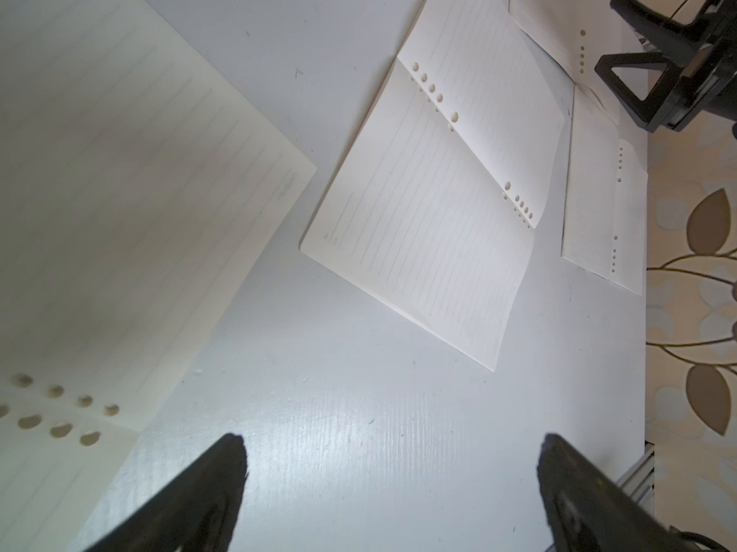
Is the robot's tool lined up with the lined page @ (x=417, y=228), allowing 0.4 inches of error?
A) No
B) Yes
A
What's the forward offset of the lined page @ (x=417, y=228) from the fingertips along the tool axis?
A) 6.2 inches
B) 9.7 inches
C) 15.1 inches
D) 4.0 inches
A
